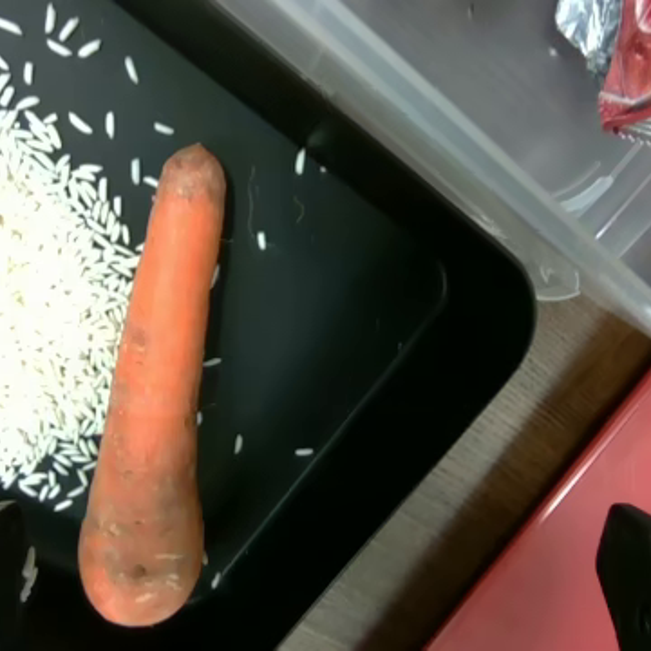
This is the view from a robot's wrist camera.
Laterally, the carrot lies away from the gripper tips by 5.2 cm left.
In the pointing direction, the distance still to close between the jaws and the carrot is 5.3 cm.
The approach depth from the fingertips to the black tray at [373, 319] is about 10.7 cm.
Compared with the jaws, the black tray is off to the right.
